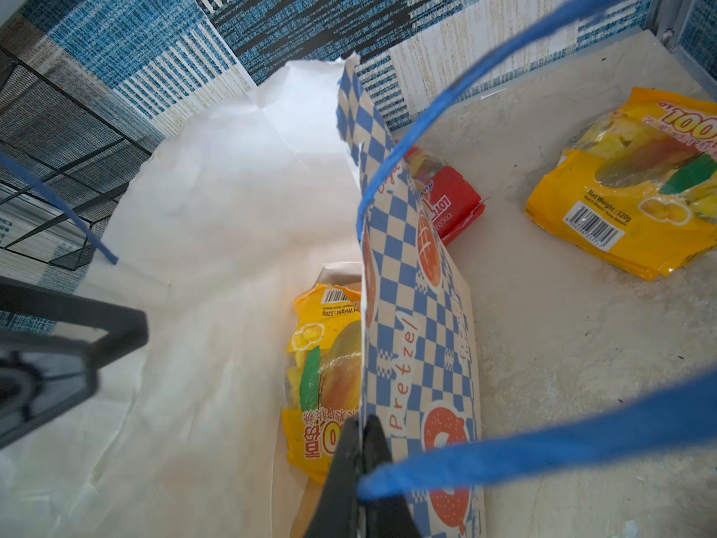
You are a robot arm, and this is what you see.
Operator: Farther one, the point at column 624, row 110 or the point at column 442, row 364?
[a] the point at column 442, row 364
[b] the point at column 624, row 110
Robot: b
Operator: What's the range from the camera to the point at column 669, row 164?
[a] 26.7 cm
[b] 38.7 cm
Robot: a
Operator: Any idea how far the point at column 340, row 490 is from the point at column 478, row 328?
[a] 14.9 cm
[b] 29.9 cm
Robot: b
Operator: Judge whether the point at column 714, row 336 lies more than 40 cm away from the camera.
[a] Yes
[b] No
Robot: b
